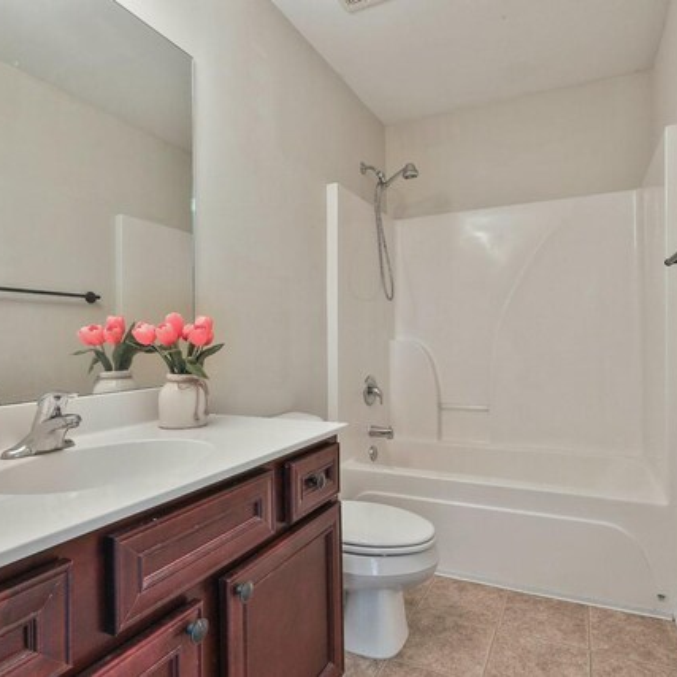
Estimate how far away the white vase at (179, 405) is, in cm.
120.3
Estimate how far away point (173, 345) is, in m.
1.236
